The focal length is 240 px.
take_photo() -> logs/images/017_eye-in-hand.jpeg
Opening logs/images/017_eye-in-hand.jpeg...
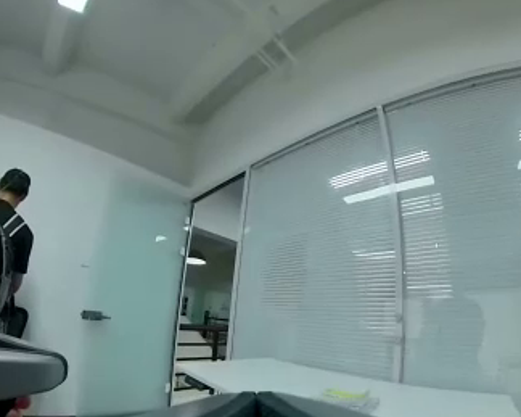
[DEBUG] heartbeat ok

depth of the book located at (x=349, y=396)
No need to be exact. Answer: The depth is 0.5 m.
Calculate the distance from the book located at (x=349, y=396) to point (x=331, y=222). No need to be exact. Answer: Around 0.9 m, point to point.
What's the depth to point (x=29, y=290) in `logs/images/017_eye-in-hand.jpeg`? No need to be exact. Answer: I'd estimate 1.3 m.
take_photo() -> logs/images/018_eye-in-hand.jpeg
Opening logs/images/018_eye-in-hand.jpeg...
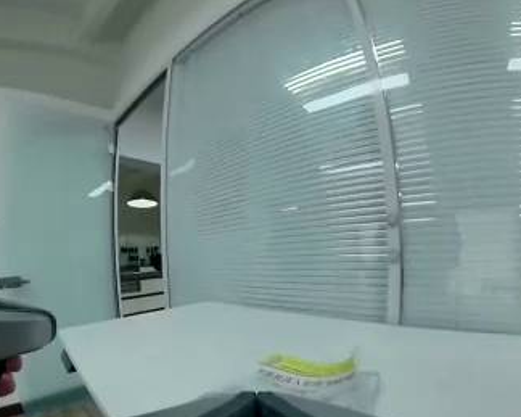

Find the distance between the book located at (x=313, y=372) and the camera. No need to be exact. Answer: Roughly 0.3 m.
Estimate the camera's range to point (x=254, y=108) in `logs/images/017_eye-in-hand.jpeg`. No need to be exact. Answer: Close to 2.3 m.
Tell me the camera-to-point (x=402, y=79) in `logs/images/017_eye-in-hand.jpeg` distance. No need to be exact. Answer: 1.3 m or so.
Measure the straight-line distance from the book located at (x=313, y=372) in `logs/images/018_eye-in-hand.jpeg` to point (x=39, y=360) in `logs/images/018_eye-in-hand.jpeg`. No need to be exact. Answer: About 1.9 m.
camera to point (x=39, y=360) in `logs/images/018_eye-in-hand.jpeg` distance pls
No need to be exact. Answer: I'd estimate 1.1 m.
